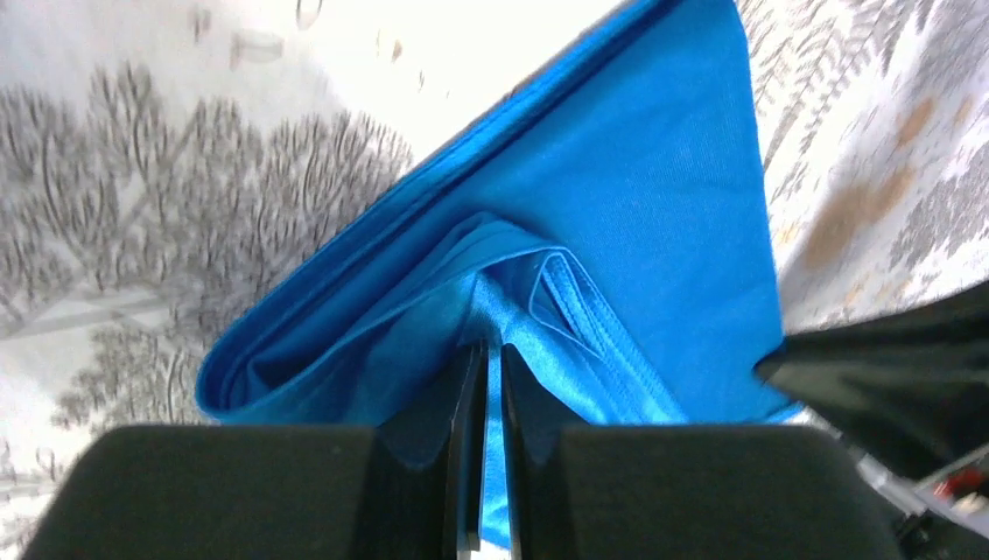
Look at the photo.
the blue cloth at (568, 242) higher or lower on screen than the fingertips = higher
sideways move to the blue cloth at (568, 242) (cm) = right: 2.3
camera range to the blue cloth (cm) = 14.7
